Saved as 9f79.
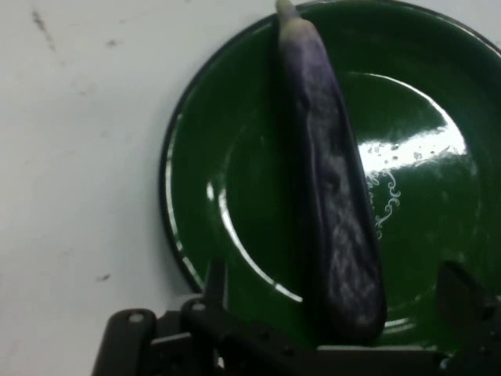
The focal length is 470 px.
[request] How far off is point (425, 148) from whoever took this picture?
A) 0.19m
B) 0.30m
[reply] B
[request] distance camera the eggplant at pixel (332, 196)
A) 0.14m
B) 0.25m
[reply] B
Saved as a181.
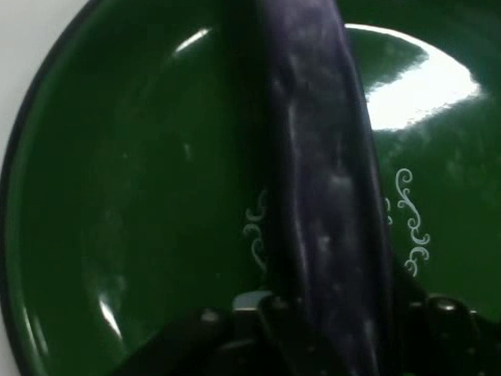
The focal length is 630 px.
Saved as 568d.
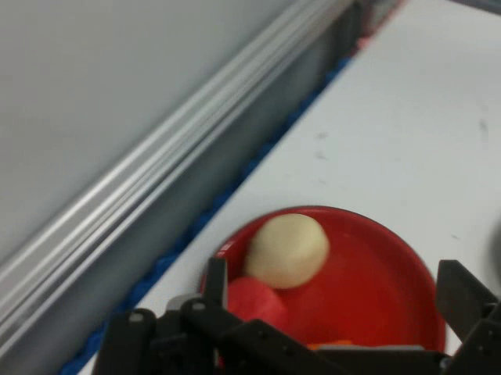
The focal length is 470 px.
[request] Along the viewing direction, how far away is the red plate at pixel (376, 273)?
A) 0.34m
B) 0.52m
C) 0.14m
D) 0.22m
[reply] B
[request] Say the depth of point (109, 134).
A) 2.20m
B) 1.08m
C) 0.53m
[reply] C
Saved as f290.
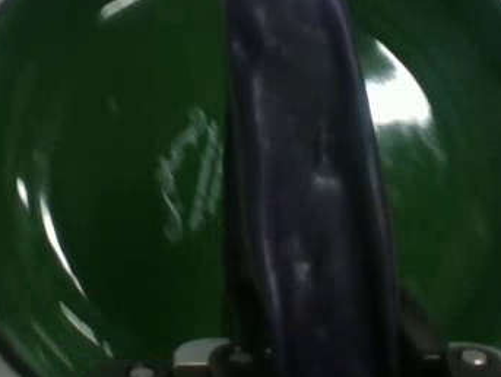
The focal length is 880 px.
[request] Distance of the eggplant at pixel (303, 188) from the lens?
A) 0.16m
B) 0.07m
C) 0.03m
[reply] A
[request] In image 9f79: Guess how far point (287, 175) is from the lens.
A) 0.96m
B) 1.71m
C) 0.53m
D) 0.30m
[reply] D
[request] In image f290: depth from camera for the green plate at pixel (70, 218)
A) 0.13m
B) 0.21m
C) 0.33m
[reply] C
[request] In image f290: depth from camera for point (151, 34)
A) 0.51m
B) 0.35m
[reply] B
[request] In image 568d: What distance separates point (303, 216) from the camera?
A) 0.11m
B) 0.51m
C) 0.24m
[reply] B
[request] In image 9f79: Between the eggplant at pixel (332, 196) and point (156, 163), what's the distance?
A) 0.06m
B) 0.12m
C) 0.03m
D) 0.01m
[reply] B
